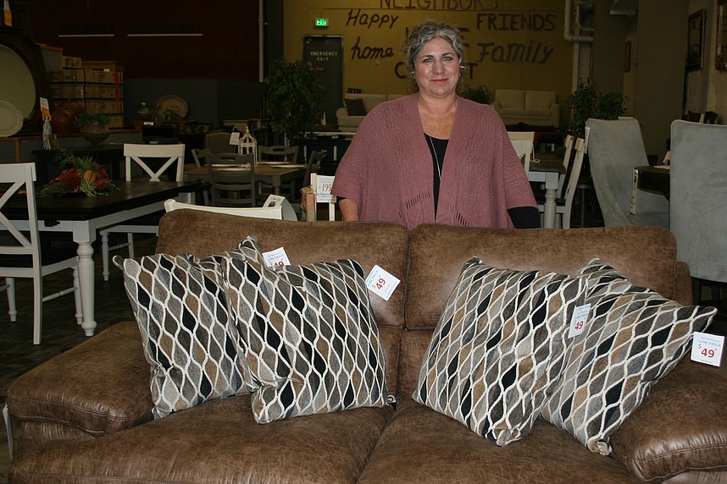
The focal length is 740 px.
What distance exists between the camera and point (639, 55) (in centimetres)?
856

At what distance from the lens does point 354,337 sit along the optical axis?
2002mm

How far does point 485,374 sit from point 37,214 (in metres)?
2.77

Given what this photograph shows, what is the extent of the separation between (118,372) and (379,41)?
12.4m

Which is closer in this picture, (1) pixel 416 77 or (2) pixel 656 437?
(2) pixel 656 437

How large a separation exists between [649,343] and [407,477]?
0.62 m

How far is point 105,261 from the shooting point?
5.22 m

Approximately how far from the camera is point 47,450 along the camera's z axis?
1.73 m

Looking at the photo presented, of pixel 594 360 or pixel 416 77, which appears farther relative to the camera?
pixel 416 77

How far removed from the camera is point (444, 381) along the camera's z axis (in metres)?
1.91

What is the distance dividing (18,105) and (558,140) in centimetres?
764

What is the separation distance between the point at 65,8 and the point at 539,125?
8953mm

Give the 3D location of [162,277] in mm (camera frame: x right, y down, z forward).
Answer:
(-529, 96, 1976)

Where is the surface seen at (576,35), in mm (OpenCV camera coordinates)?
(3754, -3629, 12905)

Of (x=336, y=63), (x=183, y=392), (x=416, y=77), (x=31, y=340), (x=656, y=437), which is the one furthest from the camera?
(x=336, y=63)

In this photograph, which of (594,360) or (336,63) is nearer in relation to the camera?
(594,360)

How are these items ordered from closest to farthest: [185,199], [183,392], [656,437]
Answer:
[656,437]
[183,392]
[185,199]

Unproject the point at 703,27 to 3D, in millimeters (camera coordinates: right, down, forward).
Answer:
(4089, -2581, 8733)

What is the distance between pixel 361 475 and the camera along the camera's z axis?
1.61m

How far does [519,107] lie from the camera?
42.1 ft

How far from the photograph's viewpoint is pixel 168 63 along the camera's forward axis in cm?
1389

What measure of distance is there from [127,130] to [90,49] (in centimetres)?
667

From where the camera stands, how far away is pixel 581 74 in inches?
515
